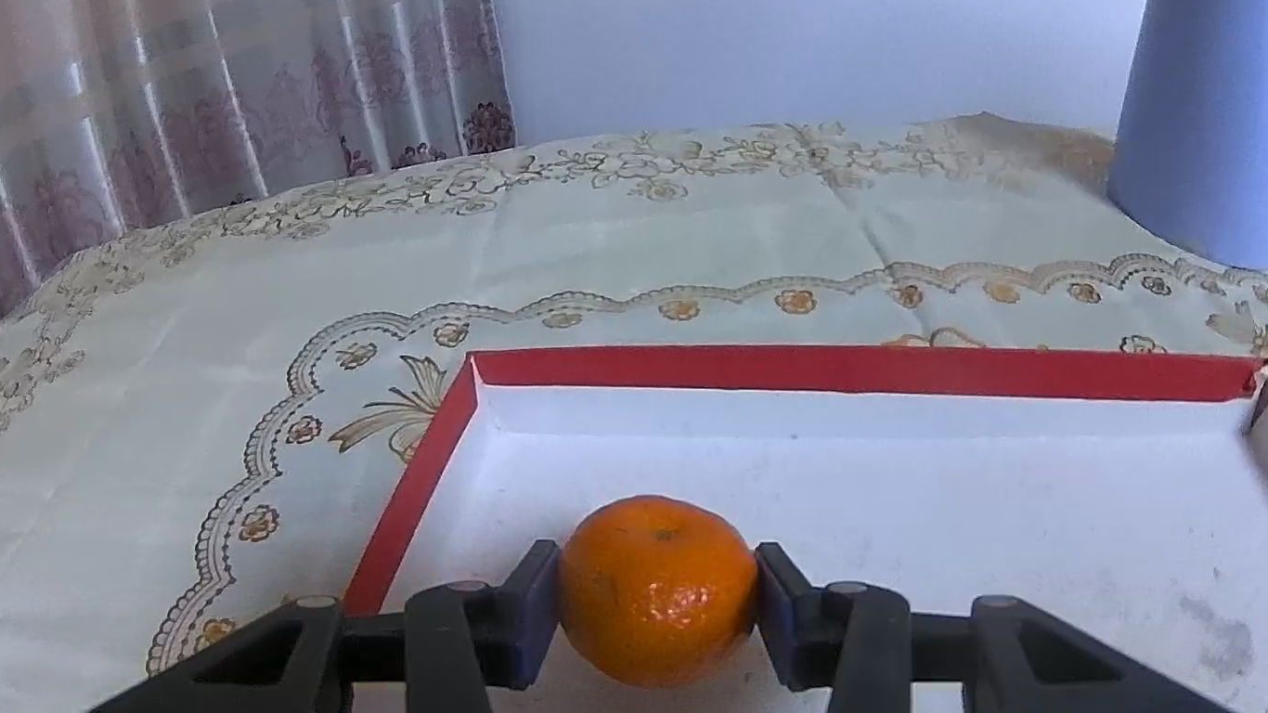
- Give the depth of the red tray seen at (x=865, y=366) relative to the camera. Report lengths in centimetres. Answer in a sentence.
- Its depth is about 21.8cm.
- What does the orange mandarin seen at (x=656, y=589) measure across in centimetres? Tell me briefly.
- Probably around 3.8cm.
- Find the distance between the orange mandarin seen at (x=656, y=589) and the camera. Report lengths in centimetres. Tell me briefly.
- Looks like 12.3cm.
